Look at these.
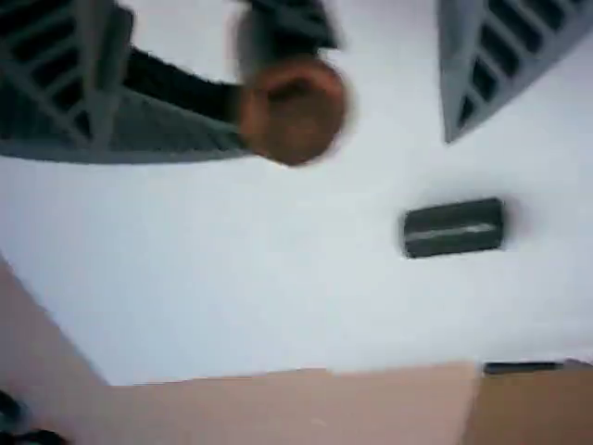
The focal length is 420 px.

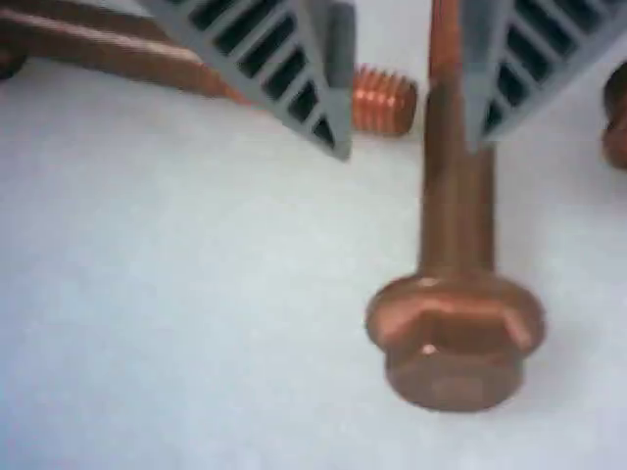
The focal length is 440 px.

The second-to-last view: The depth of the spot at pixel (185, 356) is 246 mm.
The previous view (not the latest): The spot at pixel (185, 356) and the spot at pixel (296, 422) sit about 74 mm from each other.
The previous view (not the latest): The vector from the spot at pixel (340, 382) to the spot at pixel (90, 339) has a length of 146 mm.
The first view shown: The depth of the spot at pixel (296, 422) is 239 mm.
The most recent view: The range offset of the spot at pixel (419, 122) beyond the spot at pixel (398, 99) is 25 mm.
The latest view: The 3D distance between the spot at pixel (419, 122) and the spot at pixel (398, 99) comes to 28 mm.
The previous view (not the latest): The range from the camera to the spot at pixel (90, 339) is 242 mm.
